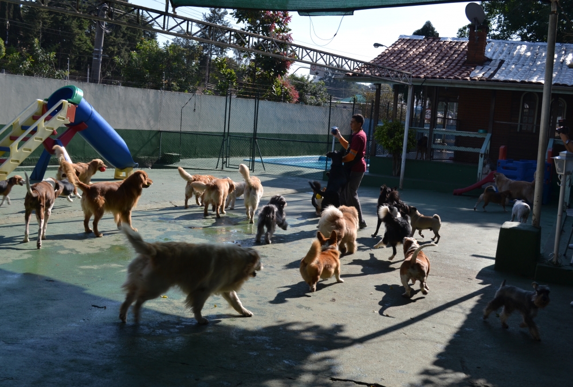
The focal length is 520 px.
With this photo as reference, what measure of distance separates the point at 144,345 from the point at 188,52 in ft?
135

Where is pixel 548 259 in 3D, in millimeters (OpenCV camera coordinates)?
(3922, 992, 7730)

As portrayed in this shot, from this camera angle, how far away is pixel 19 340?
4.37m

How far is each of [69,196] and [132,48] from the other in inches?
1428

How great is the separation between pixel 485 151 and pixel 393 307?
13.3 meters

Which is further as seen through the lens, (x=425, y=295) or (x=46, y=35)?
(x=46, y=35)

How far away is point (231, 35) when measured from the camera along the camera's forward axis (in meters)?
13.0

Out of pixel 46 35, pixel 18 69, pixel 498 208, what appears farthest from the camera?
pixel 46 35

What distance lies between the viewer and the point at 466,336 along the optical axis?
528cm

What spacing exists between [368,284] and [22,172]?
12190mm

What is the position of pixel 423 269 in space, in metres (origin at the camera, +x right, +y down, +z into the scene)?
(1.70, 0.95, 6.40)

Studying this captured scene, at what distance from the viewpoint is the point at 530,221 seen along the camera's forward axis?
13.3 m

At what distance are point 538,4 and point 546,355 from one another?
108ft

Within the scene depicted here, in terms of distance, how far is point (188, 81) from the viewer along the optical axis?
34.6 m

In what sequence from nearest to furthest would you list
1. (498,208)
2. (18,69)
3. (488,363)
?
(488,363) → (498,208) → (18,69)

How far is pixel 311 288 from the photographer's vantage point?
6.39 metres

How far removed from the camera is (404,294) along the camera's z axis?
6434mm

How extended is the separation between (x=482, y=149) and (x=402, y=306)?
12893 mm

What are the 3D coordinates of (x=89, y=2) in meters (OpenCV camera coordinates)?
(-13.46, -13.11, 35.25)

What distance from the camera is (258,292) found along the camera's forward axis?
6.27 metres

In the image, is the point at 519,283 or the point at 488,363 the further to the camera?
the point at 519,283

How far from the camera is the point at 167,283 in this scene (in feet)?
15.9

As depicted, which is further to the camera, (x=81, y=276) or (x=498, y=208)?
(x=498, y=208)
